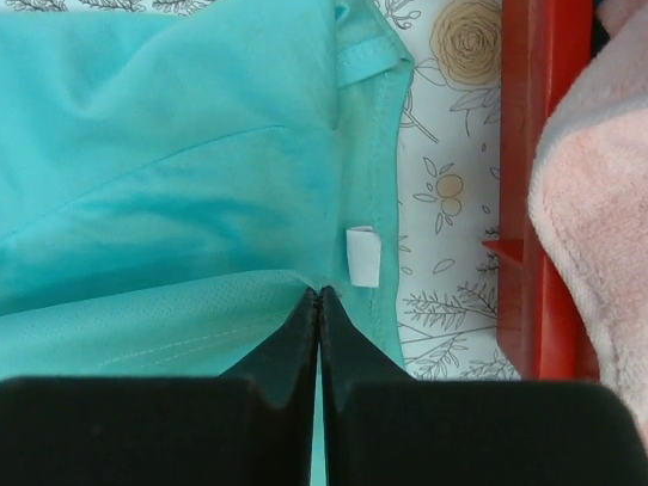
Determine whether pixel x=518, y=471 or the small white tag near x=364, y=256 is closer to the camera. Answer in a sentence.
Pixel x=518, y=471 and the small white tag near x=364, y=256 differ in depth, and the closer of them is pixel x=518, y=471.
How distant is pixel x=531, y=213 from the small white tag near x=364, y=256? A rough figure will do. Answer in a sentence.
Measured point to point, the small white tag near x=364, y=256 and pixel x=531, y=213 are 9 cm apart.
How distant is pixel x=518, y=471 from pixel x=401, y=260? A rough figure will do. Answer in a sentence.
The 3D distance between pixel x=401, y=260 and pixel x=518, y=471 comes to 20 cm.
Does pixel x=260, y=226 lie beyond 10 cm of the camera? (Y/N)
Y
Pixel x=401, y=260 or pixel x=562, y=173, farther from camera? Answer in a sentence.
Of pixel x=401, y=260 and pixel x=562, y=173, the one farther from the camera is pixel x=401, y=260.
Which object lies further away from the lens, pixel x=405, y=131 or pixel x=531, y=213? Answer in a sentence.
Depth comparison of pixel x=405, y=131 and pixel x=531, y=213: the farther is pixel x=405, y=131.
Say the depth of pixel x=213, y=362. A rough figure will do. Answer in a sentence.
The range from the camera to pixel x=213, y=362 is 20 cm.
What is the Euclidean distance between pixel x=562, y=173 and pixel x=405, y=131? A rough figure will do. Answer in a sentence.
A string stretched from pixel x=562, y=173 to pixel x=405, y=131 would measure 9 cm.
